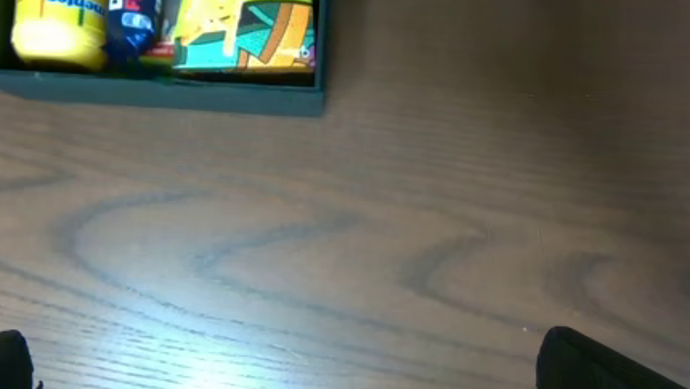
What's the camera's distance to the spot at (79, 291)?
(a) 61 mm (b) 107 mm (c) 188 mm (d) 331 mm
(d)
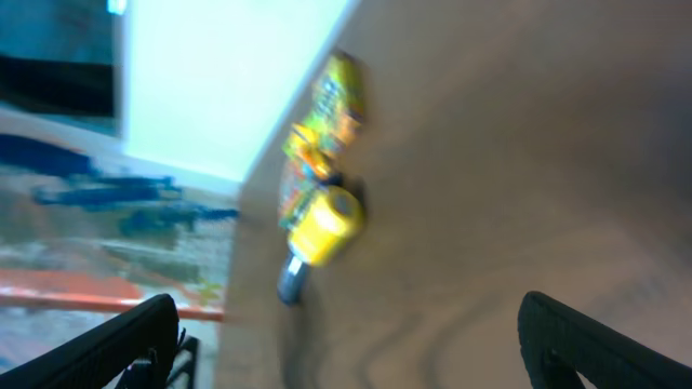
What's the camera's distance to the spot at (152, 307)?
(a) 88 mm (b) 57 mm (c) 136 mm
(a)
